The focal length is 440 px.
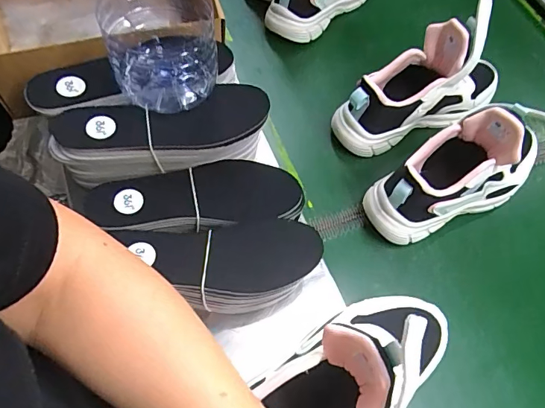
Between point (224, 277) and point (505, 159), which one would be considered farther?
point (505, 159)

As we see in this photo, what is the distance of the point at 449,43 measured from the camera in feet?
1.669

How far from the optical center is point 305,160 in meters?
0.623

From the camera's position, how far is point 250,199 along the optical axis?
17.83 inches

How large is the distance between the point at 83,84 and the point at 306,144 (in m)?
0.291

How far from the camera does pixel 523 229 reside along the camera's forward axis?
0.542 metres

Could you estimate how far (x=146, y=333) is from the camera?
0.786 feet

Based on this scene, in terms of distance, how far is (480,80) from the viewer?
0.600 m

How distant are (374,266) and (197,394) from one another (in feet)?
1.039

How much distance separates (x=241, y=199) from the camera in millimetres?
452

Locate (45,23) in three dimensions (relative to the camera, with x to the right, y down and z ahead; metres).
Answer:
(-0.292, -0.234, 0.581)

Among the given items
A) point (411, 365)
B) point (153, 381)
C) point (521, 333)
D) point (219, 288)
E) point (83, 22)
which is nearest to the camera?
point (153, 381)

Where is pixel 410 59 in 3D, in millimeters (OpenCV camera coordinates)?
(172, -180, 538)

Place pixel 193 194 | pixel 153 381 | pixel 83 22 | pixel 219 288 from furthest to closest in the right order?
pixel 83 22 → pixel 193 194 → pixel 219 288 → pixel 153 381

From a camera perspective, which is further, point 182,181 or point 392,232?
point 392,232

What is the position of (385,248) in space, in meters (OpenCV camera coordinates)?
(0.136, 0.053, 0.524)

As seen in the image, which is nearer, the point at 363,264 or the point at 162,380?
the point at 162,380

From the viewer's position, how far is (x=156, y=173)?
1.540ft

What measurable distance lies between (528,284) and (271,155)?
1.148 ft

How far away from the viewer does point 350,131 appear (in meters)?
0.556

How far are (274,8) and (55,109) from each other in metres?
0.340

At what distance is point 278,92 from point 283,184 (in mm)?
224

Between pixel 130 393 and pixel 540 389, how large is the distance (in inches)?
17.30
